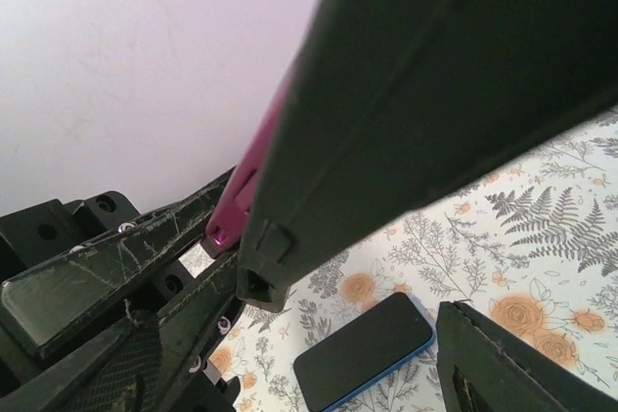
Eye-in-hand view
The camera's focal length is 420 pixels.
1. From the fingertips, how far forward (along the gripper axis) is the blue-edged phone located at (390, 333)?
25.1 cm
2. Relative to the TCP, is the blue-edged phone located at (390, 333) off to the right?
Yes
